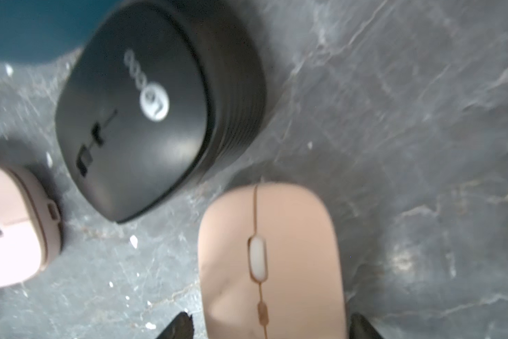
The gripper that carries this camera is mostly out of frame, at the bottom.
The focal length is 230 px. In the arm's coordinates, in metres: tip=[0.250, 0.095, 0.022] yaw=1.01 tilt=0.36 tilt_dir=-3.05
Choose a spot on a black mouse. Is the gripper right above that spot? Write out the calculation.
Black mouse: at (159, 111)
Going straight down, the gripper lands at: (274, 324)
Offset right in the picture ~ -0.033 m
Offset up in the picture ~ 0.076 m
Picture right, in the arm's axes = (cos(yaw), sin(yaw)) = (cos(1.01), sin(1.01)) = (0.532, 0.847)
Picture up, in the arm's axes = (-sin(yaw), cos(yaw)) = (-0.847, 0.532)
Move = offset right * picture right + offset up * picture up = -0.033 * (0.532, 0.847) + 0.076 * (-0.847, 0.532) = (-0.082, 0.012) m
New position = tip + move = (0.250, 0.095) + (-0.082, 0.012) = (0.168, 0.107) m
Length of the move = sqrt((-0.082)**2 + 0.012**2) = 0.083 m
Lined up (within 0.02 m)? 0.083 >= 0.02, so no
